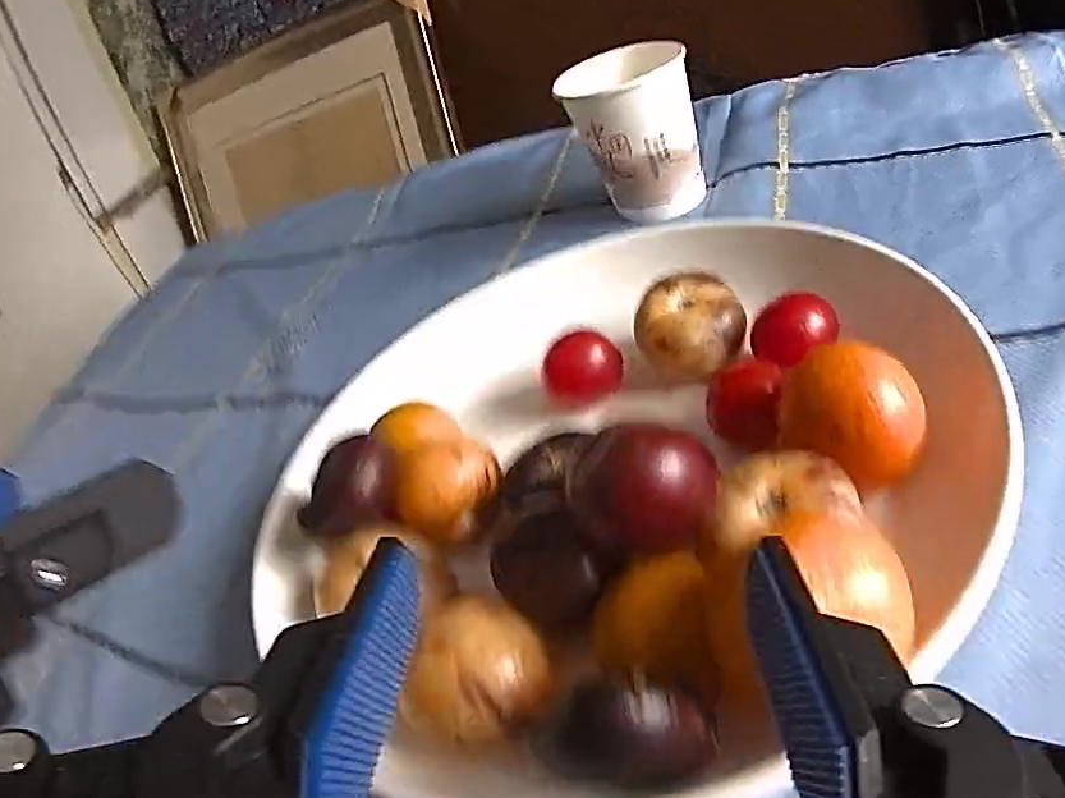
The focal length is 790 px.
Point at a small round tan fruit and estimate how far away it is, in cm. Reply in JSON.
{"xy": [691, 324], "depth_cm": 28.3}
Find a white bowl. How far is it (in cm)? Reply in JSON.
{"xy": [469, 358], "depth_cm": 33.8}
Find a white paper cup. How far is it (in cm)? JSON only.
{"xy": [627, 99], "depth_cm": 37.7}
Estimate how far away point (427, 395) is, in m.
0.329
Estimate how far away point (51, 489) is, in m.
0.419
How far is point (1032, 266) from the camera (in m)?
0.293
